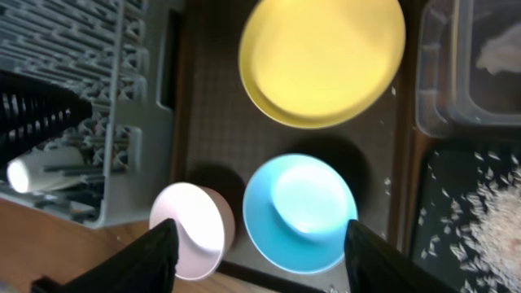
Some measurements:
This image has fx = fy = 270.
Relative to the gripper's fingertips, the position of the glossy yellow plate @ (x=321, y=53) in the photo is higher.
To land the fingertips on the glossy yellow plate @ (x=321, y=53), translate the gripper 7 centimeters right, 4 centimeters up and 25 centimeters forward.
